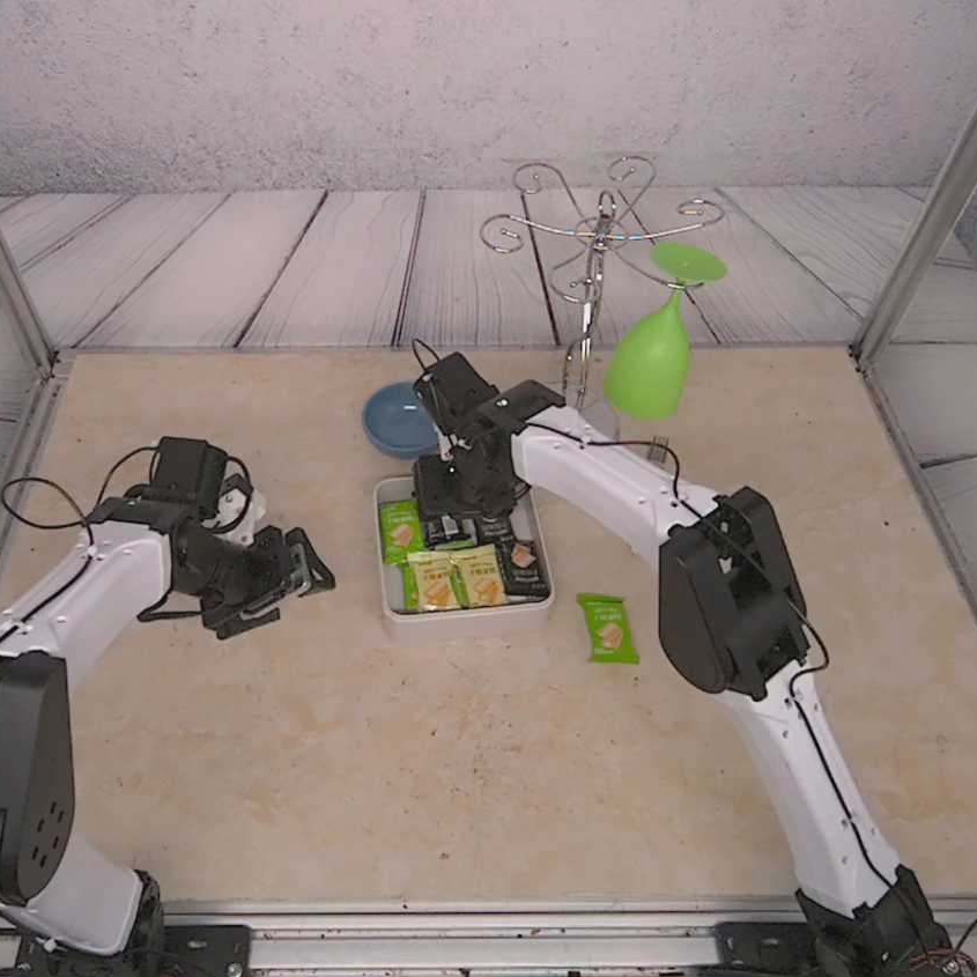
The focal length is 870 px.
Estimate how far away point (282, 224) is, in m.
1.11
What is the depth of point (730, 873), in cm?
80.5
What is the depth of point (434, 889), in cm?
79.3
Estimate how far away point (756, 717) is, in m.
0.62
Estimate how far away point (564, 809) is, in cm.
83.9
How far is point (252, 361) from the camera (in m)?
1.24
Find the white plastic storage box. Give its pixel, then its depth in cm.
(531, 619), 95.5 cm
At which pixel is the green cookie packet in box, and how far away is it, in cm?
(401, 525), 101.1 cm
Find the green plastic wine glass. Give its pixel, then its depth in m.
(649, 379), 0.905 m
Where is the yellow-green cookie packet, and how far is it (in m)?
(437, 589), 0.959 m
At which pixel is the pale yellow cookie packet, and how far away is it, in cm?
(476, 572), 97.1 cm
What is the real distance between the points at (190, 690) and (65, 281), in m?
0.59
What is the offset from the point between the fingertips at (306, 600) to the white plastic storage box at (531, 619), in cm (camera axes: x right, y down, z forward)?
23.8, 3.3, 6.1
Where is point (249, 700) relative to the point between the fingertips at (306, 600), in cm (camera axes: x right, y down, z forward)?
-6.3, 10.9, 2.1
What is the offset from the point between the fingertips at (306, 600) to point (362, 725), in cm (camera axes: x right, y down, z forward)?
5.7, 12.8, -0.1
